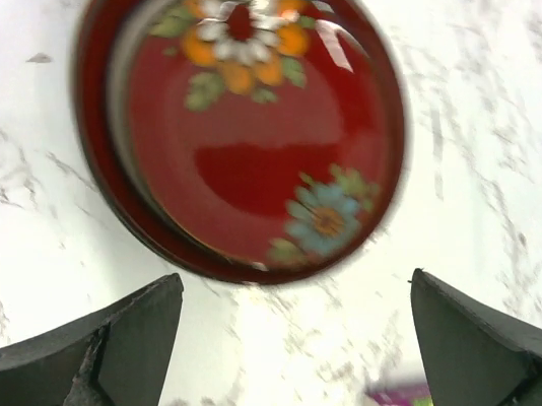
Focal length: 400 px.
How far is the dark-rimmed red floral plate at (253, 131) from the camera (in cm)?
24.2
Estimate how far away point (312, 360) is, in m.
0.306
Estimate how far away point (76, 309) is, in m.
0.237
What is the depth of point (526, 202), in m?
0.406
